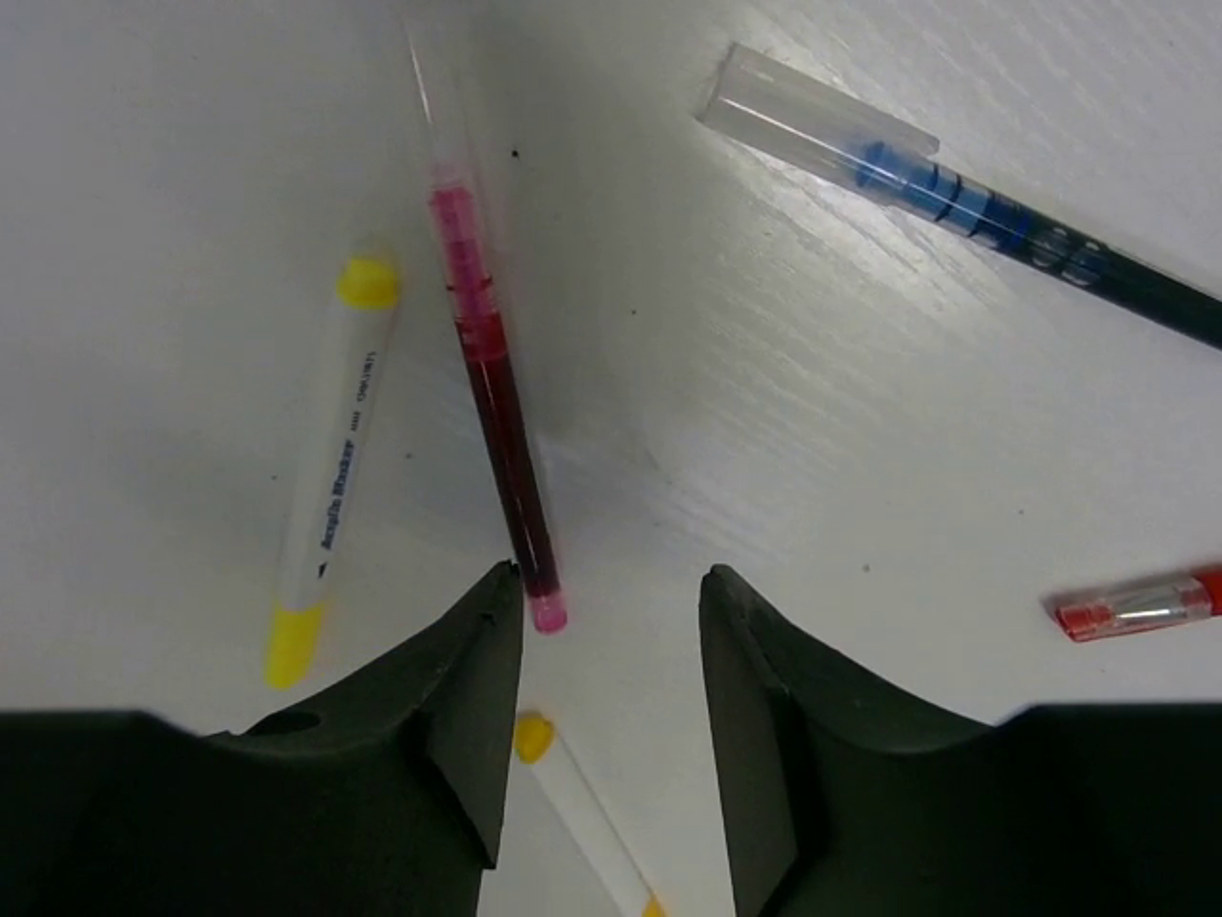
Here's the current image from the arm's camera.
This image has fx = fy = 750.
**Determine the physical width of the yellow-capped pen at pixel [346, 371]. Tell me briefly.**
1.3 centimeters or so.

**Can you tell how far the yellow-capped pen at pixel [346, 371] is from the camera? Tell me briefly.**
16.6 centimeters from the camera.

